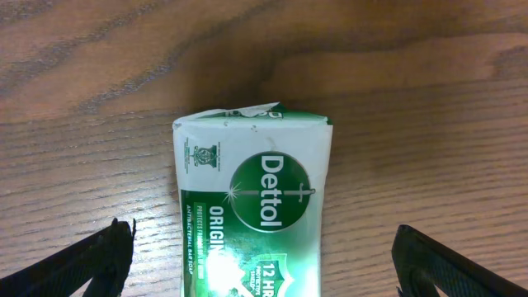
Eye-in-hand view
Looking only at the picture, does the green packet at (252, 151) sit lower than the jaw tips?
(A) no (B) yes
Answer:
(A)
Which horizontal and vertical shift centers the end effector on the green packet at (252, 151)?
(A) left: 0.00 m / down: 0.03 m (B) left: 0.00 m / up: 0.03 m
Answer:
(B)
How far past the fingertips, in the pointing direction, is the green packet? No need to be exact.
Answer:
0.01 m
